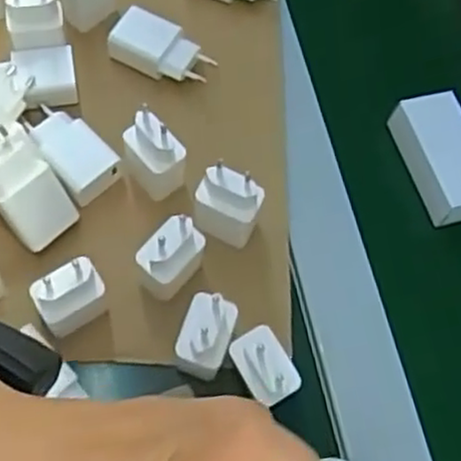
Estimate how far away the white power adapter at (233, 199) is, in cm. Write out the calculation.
Edge pixels: (242, 173), (211, 236)
True size ≈ 4.5 cm
Size in the image = sqrt((242 - 211)^2 + (236 - 173)^2) = 70 px
Focal length ≈ 710 px
Distance from the camera = focal length * true size / size in the image = 710 * 4.5 / 70 = 45.6 cm
